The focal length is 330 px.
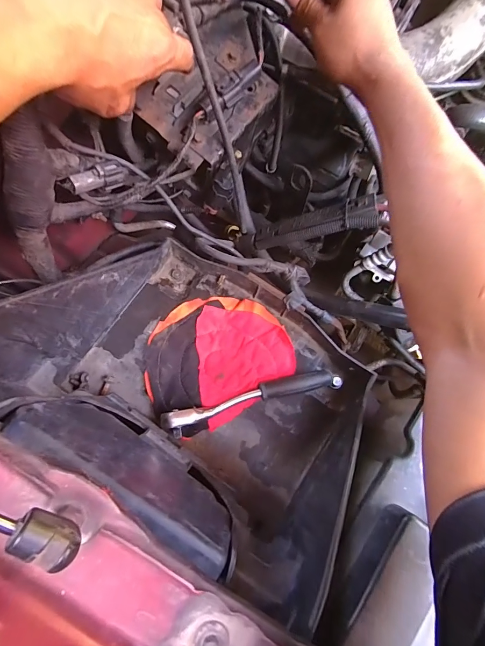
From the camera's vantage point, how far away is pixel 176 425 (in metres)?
0.363

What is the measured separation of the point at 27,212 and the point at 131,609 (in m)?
0.312

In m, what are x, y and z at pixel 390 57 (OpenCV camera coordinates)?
(0.116, -0.208, 0.260)

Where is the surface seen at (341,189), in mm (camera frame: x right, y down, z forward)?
(158, -214, 530)

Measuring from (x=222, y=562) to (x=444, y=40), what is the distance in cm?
56.2

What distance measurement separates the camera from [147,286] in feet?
1.419

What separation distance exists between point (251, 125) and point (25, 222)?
0.244 meters

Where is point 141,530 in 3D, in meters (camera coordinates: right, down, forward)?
(-0.057, 0.117, 0.187)

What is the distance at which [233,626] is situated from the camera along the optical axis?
183 millimetres

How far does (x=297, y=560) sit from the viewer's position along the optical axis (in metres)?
0.276

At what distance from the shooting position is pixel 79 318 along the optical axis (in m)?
0.350

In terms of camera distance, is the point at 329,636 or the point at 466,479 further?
the point at 329,636

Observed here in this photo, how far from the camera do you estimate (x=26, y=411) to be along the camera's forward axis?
0.738ft

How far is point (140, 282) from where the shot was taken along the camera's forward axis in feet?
1.386

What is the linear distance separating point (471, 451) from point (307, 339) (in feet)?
0.828

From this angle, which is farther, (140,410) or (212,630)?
(140,410)

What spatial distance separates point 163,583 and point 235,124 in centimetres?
37.6

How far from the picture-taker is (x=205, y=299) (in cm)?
42.9

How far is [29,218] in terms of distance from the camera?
0.999 feet

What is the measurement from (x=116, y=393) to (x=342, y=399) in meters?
0.277

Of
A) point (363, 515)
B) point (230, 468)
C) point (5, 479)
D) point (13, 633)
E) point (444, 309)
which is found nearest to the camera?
point (13, 633)

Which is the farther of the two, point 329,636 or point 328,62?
point 328,62

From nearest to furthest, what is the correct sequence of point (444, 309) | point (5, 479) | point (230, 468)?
point (5, 479)
point (444, 309)
point (230, 468)
